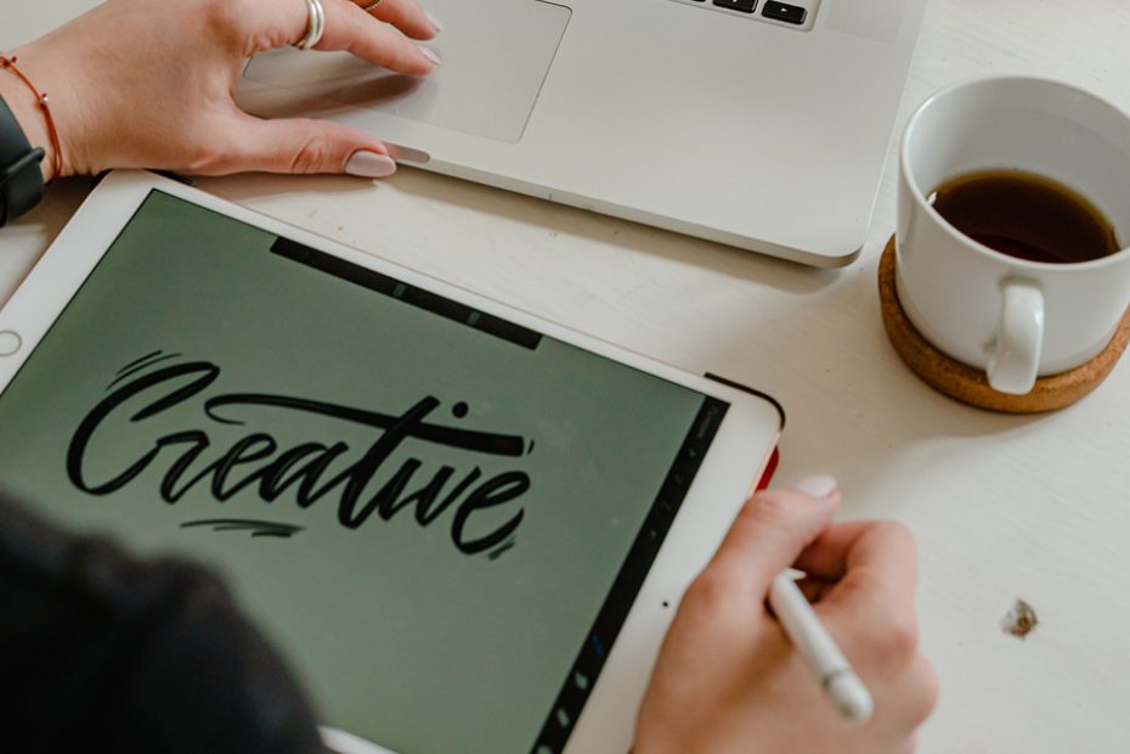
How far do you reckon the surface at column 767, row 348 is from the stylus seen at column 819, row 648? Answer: 167 mm
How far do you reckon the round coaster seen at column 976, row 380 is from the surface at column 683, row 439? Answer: 110 mm
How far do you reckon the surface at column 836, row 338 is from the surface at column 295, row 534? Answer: 218 mm
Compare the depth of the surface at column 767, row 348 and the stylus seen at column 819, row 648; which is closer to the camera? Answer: the stylus seen at column 819, row 648
